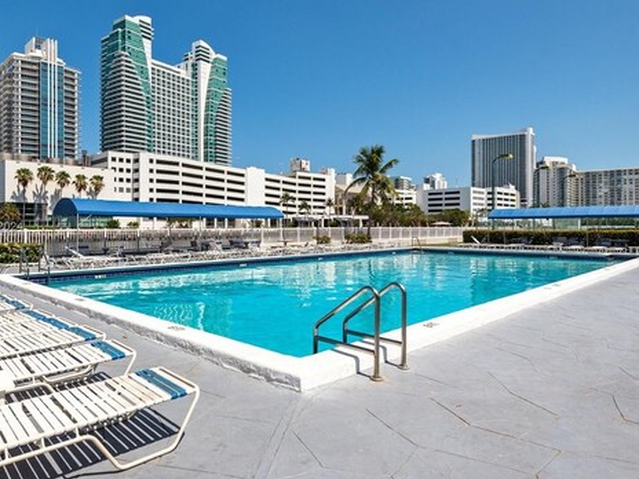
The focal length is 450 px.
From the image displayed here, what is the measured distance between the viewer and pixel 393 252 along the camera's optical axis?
2602 centimetres

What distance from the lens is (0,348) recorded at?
12.3ft

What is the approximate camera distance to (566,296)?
910cm

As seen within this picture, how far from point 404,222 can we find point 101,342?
7828 cm

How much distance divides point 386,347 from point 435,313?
5.90 m

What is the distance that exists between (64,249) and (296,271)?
29.1 feet

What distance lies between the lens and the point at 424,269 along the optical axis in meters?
18.7

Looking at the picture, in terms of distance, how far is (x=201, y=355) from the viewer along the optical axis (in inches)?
188

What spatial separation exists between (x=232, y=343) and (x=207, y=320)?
4.70m

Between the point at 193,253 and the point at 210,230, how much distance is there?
764cm

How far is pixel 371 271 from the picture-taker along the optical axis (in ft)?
58.3

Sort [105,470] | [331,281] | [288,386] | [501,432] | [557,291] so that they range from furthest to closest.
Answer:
[331,281] > [557,291] > [288,386] > [501,432] > [105,470]

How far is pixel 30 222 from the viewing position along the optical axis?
70777 mm

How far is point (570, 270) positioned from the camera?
18.0 meters

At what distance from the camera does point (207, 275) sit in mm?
15190

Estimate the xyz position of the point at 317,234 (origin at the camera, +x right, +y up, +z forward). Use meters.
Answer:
(-0.18, 0.32, 29.39)

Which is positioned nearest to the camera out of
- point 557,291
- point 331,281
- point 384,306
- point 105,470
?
point 105,470

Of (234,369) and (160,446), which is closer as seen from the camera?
(160,446)

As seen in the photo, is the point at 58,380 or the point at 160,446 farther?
the point at 58,380

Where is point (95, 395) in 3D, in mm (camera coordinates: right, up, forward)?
(-1419, -991, 2778)

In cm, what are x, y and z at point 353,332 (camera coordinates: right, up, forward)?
(35, -98, 483)

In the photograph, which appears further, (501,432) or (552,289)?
(552,289)

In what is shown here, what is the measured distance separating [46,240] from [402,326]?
674 inches
